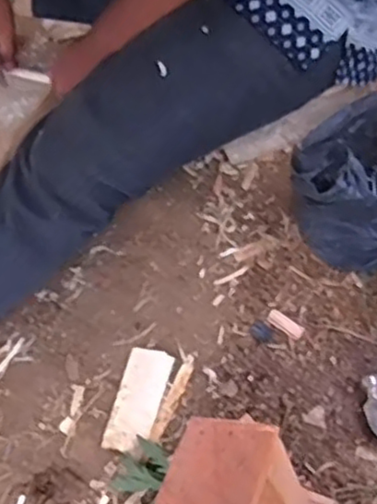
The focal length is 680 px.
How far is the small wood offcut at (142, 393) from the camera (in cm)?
84.7
